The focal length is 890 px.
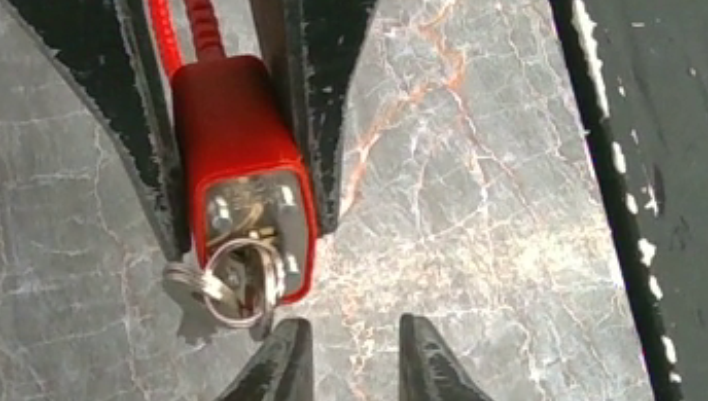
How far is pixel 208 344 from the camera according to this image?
26.4cm

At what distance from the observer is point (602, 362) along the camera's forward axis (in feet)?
0.922

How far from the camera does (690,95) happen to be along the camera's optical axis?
0.317m

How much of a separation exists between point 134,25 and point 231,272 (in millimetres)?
45

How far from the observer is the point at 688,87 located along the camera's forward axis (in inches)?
12.49

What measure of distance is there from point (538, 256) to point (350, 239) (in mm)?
62

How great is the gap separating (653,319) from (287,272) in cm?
18.1

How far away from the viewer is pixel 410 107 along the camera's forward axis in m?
0.298

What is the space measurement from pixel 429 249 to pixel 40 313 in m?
0.119

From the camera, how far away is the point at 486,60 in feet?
1.012

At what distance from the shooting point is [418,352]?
125 millimetres

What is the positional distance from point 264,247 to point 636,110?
21.0 cm

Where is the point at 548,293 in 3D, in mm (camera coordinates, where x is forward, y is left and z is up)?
(286, -63, -30)

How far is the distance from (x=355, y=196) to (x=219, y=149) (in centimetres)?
15.1

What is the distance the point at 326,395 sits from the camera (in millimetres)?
265

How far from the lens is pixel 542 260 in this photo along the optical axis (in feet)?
0.947

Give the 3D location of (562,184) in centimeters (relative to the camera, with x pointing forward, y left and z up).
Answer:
(29.8, -7.0, 0.5)

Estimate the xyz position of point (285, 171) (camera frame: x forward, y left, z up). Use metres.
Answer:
(0.136, 0.010, 0.004)
